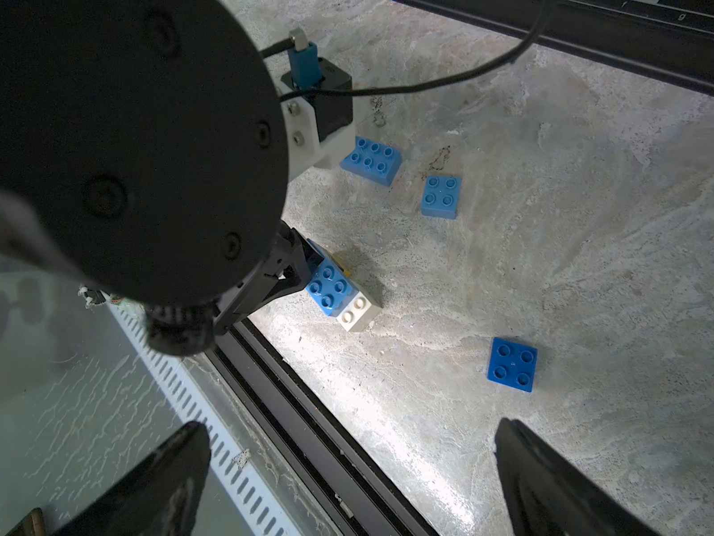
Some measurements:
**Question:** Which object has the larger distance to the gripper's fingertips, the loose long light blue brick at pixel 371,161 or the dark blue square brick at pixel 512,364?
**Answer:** loose long light blue brick

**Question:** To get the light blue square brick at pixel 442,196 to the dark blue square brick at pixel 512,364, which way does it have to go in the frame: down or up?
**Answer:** down

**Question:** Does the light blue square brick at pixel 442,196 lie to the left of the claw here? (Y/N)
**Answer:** N

